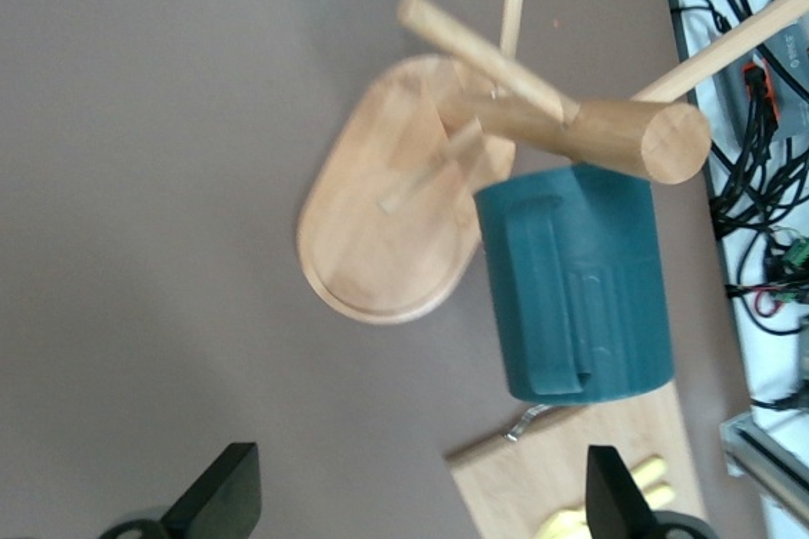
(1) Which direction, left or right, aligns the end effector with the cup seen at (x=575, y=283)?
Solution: Right.
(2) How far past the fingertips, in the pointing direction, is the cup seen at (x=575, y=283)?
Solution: Approx. 5.7 cm.
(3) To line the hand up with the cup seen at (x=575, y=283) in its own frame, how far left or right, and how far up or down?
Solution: Right: 5.6 cm, up: 5.1 cm.
